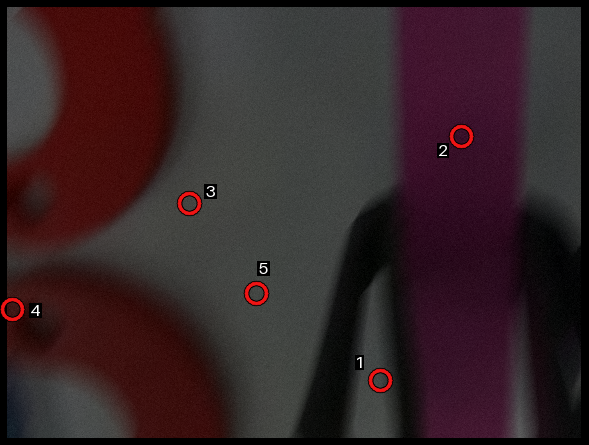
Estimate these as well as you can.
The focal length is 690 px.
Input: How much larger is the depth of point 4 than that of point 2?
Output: 4.3 cm.
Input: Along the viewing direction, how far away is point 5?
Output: 15.2 cm.
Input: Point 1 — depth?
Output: 15.3 cm.
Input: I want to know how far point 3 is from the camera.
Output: 15.0 cm.
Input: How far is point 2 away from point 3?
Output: 6.4 cm.
